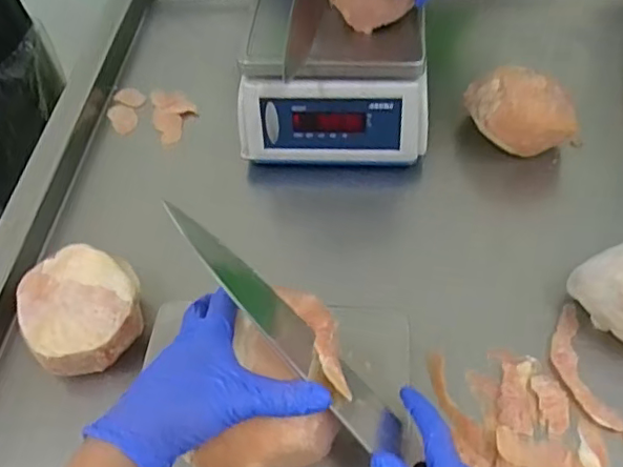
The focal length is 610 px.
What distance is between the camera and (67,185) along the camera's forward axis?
30.77 inches

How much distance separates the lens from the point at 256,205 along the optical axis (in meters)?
0.838

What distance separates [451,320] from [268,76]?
346mm

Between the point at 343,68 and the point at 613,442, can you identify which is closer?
the point at 613,442

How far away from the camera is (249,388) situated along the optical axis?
0.376 metres

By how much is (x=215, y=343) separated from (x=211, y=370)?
0.085 feet

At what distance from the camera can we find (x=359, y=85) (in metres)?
0.701

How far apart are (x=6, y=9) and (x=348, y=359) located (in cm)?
93.4

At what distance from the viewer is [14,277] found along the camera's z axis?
0.677 meters

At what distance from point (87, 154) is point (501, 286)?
0.553 metres

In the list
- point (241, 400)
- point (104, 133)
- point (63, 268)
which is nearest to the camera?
point (241, 400)

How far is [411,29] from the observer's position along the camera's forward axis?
2.380ft

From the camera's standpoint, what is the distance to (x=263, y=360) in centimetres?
41.8

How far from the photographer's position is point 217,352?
1.292ft

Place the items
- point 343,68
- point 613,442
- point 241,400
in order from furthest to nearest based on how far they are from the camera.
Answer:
point 343,68 → point 613,442 → point 241,400

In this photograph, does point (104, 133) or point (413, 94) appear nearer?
point (413, 94)

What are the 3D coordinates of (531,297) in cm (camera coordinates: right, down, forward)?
(23.5, 6.8, 65.8)

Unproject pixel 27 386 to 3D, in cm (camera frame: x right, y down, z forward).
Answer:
(-30.0, 16.2, 65.1)

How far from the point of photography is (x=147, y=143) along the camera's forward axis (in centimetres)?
83.0

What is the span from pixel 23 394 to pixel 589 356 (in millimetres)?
585

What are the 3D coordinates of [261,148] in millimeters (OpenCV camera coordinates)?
(-63, -106, 765)

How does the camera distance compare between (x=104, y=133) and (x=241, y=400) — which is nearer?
(x=241, y=400)

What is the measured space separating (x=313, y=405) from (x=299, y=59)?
393 mm
